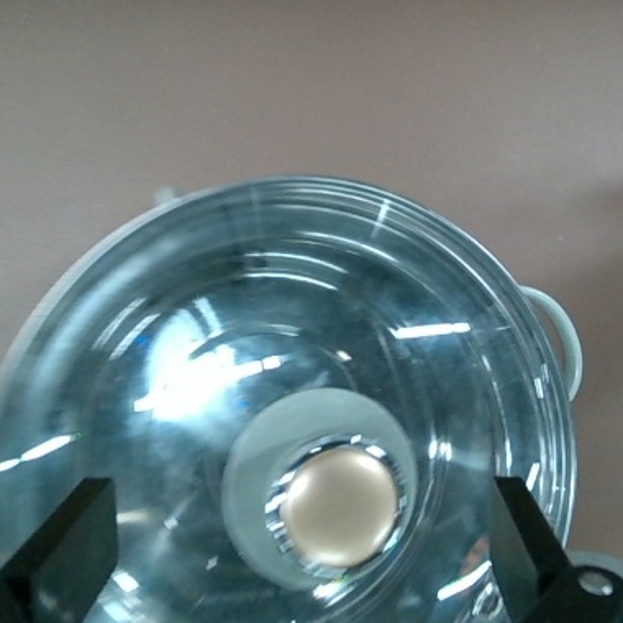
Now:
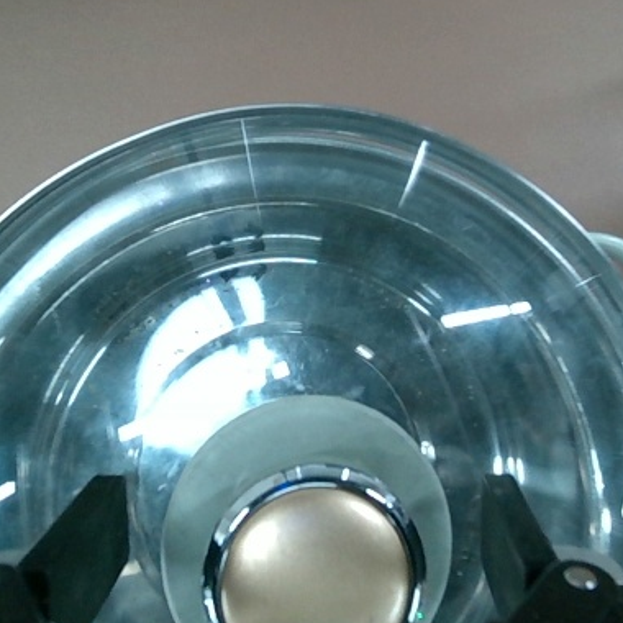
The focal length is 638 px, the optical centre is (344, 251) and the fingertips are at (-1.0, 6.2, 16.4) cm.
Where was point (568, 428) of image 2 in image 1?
[489, 423]
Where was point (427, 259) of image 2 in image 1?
[390, 283]
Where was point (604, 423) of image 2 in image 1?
[517, 424]
